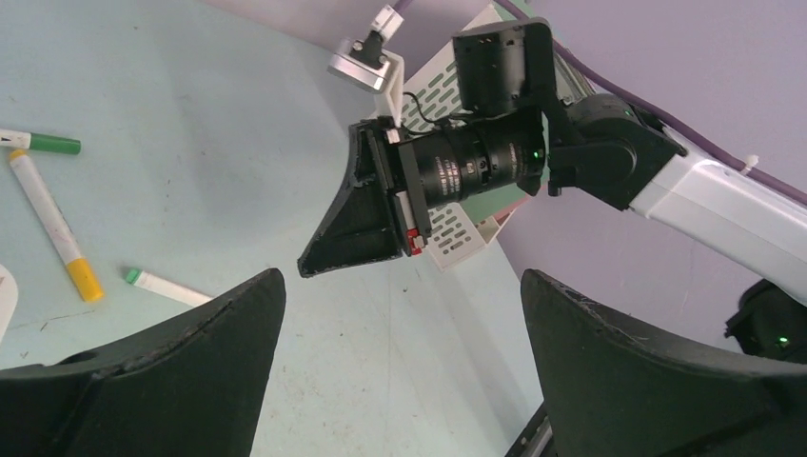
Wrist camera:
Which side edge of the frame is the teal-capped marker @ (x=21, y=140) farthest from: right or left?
right
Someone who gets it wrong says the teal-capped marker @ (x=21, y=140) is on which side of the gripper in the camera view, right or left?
right
